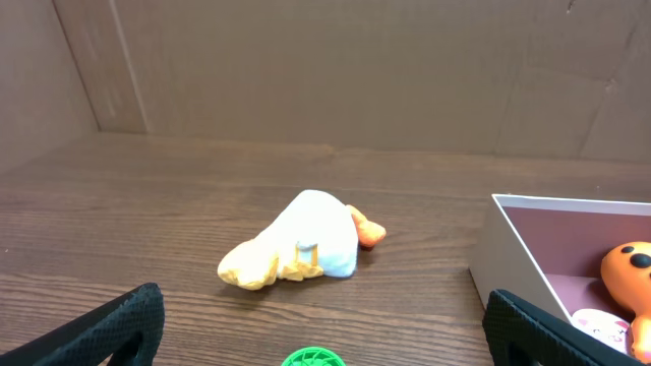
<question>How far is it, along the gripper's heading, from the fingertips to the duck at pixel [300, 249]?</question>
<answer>17.1 centimeters</answer>
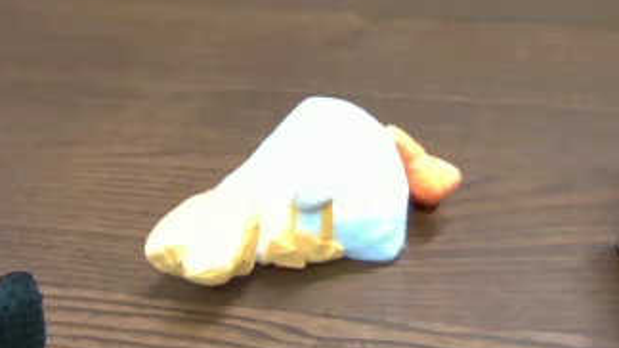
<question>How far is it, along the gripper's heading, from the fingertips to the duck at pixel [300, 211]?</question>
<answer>17.1 centimeters</answer>
